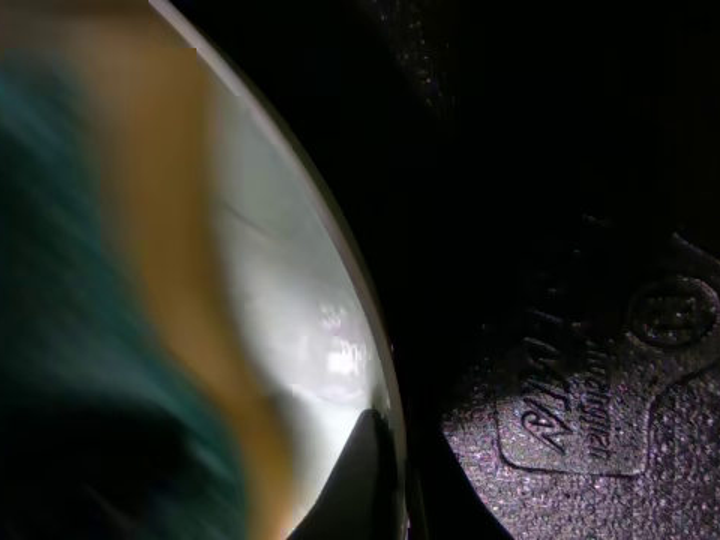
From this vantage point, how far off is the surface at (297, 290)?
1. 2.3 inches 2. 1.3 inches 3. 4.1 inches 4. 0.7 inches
3.

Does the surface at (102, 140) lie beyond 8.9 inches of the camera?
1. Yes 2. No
2.

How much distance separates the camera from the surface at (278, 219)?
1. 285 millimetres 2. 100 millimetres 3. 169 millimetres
2.

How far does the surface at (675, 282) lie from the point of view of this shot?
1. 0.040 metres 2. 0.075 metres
2.

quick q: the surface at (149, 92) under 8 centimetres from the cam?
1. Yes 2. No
2.

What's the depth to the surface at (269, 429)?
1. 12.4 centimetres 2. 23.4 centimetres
1.

